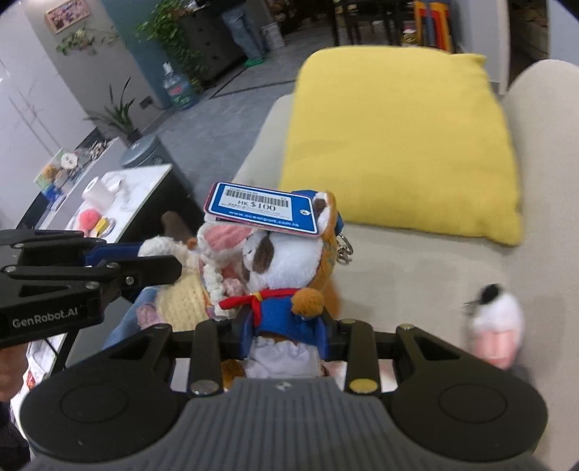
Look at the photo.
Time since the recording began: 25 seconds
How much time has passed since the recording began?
25 seconds have passed since the recording began.
From the camera, how far is the beige sofa located at (416, 268)?
35.3 centimeters
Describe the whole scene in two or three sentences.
A black gripper holds a small group of plush toys above a light-coloured sofa with a yellow cushion on it. A blue tag reading HK $100 is on top of the toys, and another pink and white toy lies on the sofa. Behind the sofa is a grey floor with plants and a white-topped table holding small items.
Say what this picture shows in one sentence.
It shows a black gripper with some plush toys between its fingers, in a room with a pale sofa and a yellow cushion.
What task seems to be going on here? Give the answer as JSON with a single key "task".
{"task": "picking up or moving plush toys at a sofa"}
